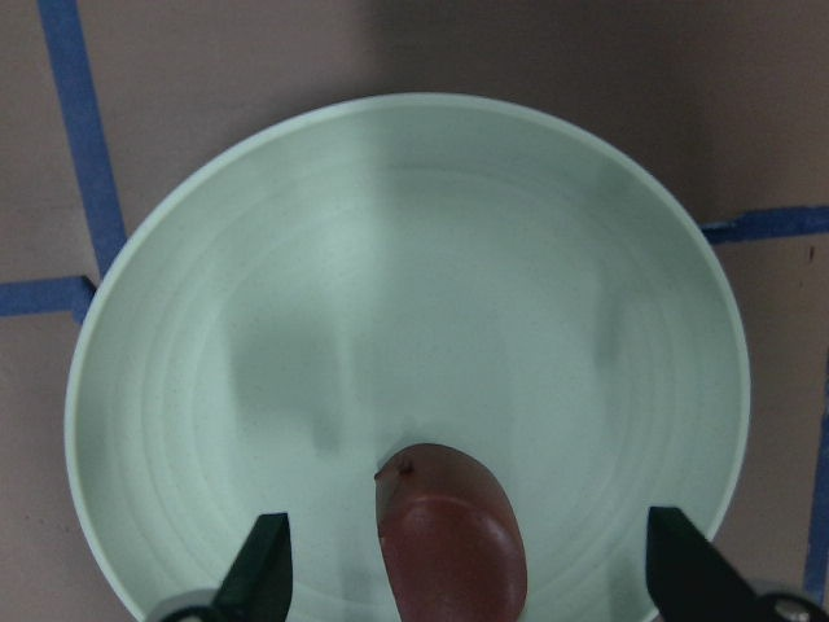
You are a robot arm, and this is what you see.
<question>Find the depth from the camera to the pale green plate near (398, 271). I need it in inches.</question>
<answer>The camera is 7.2 inches from the pale green plate near (398, 271).</answer>
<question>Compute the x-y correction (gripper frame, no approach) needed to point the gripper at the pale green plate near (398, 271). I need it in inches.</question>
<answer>To line the gripper up with the pale green plate near (398, 271) in its own frame, it should move 0.7 inches to the left and 2.6 inches up.</answer>
